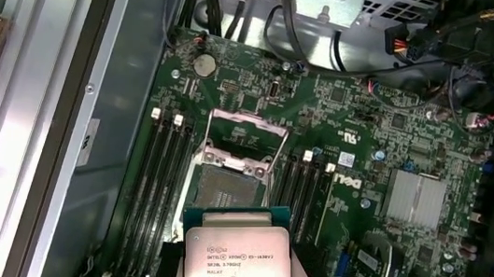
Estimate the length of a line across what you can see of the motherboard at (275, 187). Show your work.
True span ≈ 30.4 cm
Edge pixels: (134, 148), (466, 241)
Span in the image = √((466 - 134)² + (241 - 148)²) = 345 px
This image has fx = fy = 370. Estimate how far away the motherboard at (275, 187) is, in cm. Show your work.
Distance from the camera = focal length · true span / span in the image = 370 · 30.4 / 345 = 32.6 cm
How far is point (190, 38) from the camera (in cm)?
34.1
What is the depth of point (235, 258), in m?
0.144
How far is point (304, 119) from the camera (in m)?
0.330
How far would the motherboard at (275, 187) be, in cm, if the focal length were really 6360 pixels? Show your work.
Distance from the camera = focal length · true span / span in the image = 6360 · 30.4 / 345 = 560.4 cm
